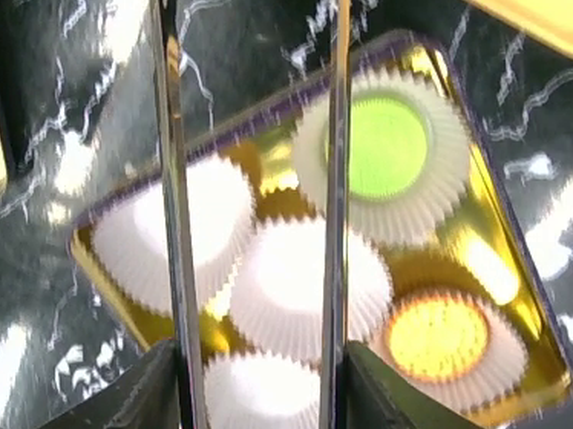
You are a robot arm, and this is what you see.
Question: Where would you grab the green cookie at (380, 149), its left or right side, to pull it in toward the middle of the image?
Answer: left

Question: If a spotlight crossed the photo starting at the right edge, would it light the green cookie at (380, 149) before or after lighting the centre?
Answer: before

